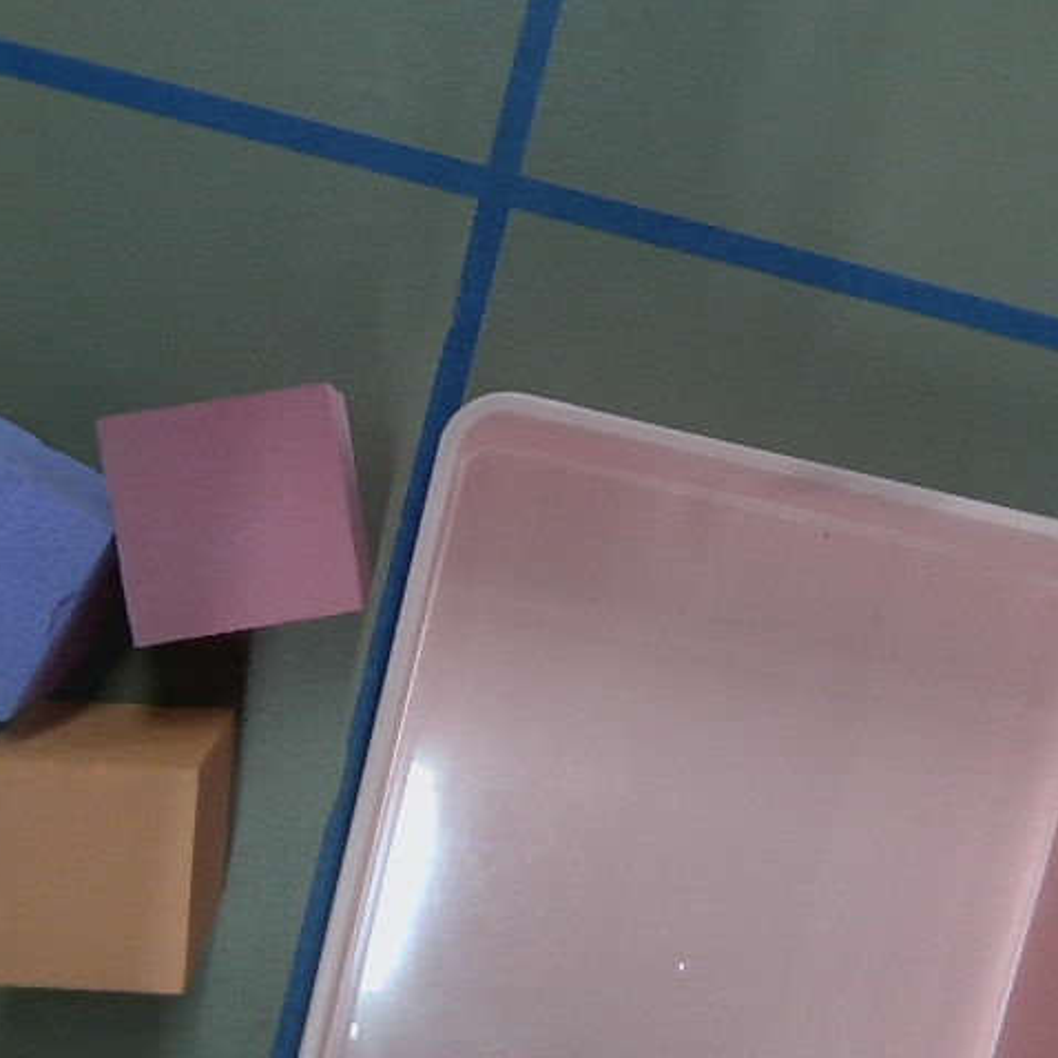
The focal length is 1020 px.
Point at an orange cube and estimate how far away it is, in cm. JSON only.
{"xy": [98, 802], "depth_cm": 26.6}
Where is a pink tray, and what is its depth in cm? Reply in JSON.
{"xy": [766, 758], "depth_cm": 33.9}
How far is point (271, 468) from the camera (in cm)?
26.1
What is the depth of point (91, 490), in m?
0.288
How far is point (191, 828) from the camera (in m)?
0.268
